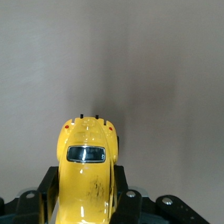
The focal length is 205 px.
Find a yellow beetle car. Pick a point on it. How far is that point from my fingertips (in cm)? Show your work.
Where the fingertips would meet: pixel (85, 177), depth ≈ 16.4 cm
Yellow beetle car: pixel (86, 177), depth ≈ 13.3 cm
Ahead = object depth - fingertip depth = 13.3 - 16.4 = -3.1 cm
Right of the fingertips ≈ 0.3 cm
Down from the fingertips ≈ -1.2 cm
Distance = √(ahead² + right² + down²) = √((-3.1)² + 0.3² + (-1.2)²) = 3.3 cm
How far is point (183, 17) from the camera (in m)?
0.281
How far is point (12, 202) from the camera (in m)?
0.117
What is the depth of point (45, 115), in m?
0.281
